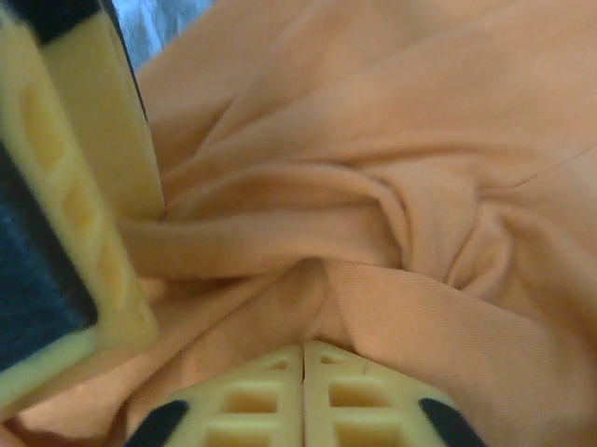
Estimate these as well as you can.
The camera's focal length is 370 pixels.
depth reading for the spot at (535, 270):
0.102 meters
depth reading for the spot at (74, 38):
0.084 meters
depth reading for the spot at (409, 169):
0.116 meters
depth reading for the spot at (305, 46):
0.149 meters
